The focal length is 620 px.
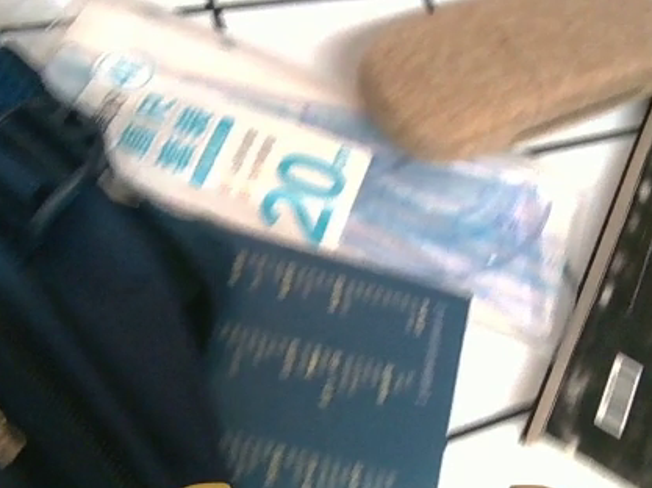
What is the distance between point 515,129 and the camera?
230 mm

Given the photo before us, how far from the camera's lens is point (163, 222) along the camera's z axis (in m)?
0.19

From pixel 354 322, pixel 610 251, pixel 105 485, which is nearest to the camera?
pixel 105 485

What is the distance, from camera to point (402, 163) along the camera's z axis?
24.5 cm

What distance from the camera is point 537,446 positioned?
20.4cm

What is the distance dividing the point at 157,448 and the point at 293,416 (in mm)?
48

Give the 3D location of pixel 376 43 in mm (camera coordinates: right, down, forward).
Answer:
(19, -73, 231)

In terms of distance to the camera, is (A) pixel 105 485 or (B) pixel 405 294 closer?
(A) pixel 105 485

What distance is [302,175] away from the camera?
0.762 ft

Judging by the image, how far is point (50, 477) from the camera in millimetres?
139

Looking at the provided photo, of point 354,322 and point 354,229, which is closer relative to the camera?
point 354,322

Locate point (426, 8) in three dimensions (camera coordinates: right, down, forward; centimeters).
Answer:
(4.7, -11.0, 29.4)

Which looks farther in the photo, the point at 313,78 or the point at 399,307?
the point at 313,78

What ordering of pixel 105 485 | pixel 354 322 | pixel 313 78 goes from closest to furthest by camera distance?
pixel 105 485 < pixel 354 322 < pixel 313 78

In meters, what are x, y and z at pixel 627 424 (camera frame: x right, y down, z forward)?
(0.100, 0.060, 0.196)

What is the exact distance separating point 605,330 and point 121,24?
22.0 cm

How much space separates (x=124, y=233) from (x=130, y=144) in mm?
62

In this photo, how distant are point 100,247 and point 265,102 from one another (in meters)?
0.10

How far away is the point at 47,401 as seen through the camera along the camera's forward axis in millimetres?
149

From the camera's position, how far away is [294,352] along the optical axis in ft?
0.64

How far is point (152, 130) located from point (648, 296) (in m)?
0.19

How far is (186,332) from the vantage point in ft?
0.55
